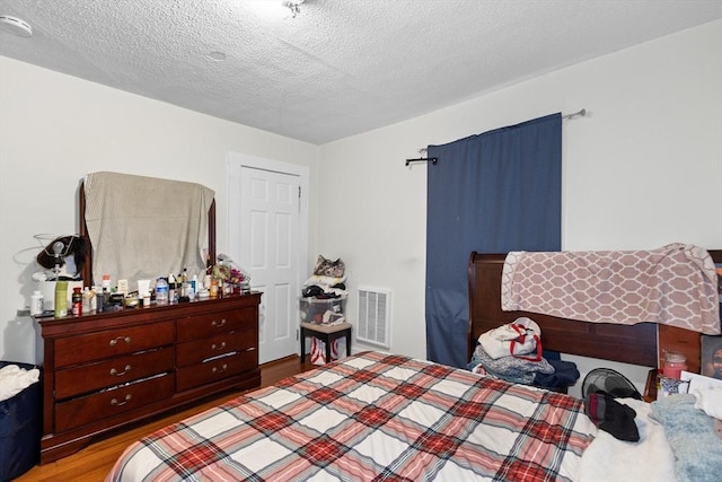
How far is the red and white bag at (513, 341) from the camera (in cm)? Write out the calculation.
Edge pixels: (477, 339), (540, 339)
Actual size: about 38.9 cm
Size in the image = 540 - 477 = 63 px
Focal length: about 350 px
Distance = focal length * actual size / size in the image = 350 * 38.9 / 63 = 216.1 cm
